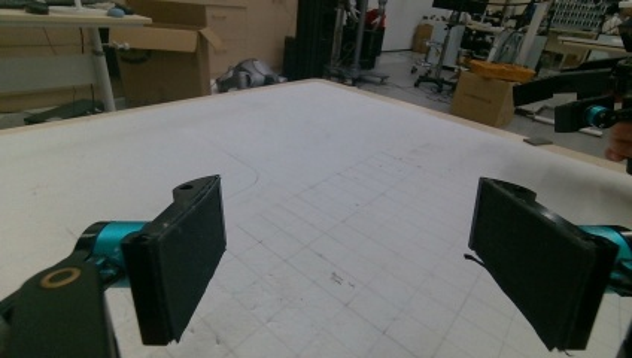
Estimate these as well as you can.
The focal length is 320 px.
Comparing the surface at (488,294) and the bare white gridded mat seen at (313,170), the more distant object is the bare white gridded mat seen at (313,170).
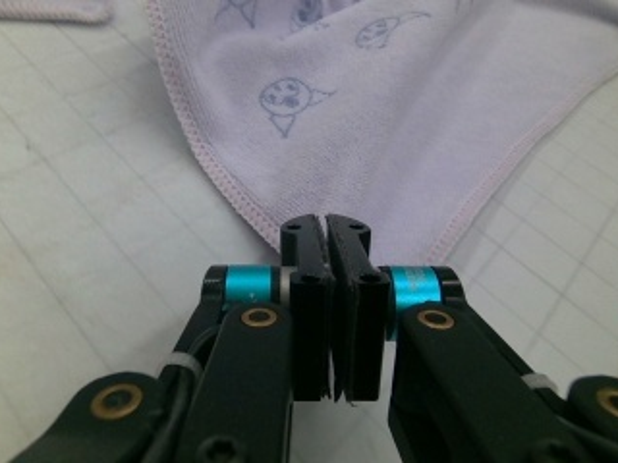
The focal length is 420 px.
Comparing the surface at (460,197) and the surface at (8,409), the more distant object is the surface at (460,197).
